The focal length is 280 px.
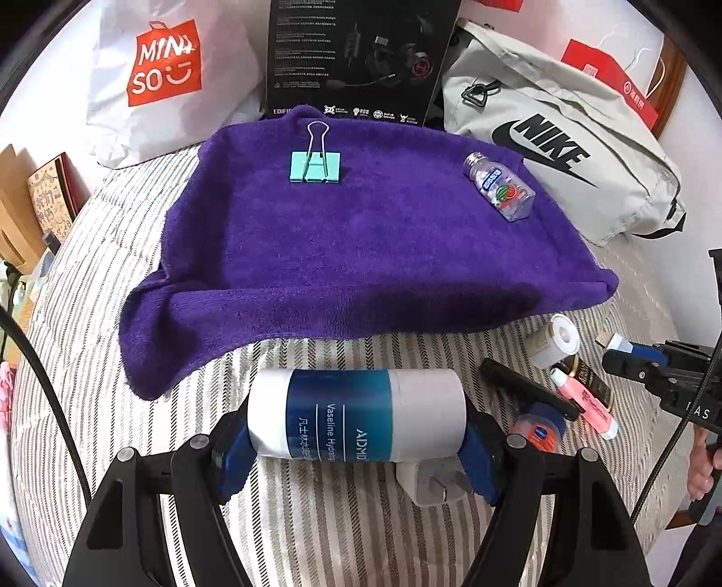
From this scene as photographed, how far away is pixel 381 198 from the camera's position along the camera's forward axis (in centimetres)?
21.3

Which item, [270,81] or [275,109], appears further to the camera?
[275,109]

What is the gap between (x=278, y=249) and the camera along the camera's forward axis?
17.5 centimetres

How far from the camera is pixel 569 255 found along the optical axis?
201 mm

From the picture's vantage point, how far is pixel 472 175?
0.245m

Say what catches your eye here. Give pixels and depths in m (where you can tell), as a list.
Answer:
- Nike bag (564, 153): 0.216 m
- purple towel (361, 253): 0.181 m
- small clear bottle (501, 193)
- teal binder clip (316, 164): 0.208 m

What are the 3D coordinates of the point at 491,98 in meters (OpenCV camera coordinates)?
(0.169, -0.270, 0.240)

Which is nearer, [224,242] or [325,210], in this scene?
[224,242]

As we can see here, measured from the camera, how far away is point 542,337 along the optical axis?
0.152 metres

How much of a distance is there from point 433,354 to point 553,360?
0.086 meters

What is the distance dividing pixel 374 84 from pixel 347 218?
21.8 centimetres

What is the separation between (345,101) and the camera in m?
0.273

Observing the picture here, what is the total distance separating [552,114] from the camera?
0.204m

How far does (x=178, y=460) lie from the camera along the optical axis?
0.060m

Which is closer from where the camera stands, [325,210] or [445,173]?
[325,210]

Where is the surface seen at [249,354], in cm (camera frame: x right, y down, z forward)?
(-5.9, 2.3, 14.3)

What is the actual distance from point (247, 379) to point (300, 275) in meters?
0.070

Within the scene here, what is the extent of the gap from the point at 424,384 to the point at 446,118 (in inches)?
14.95
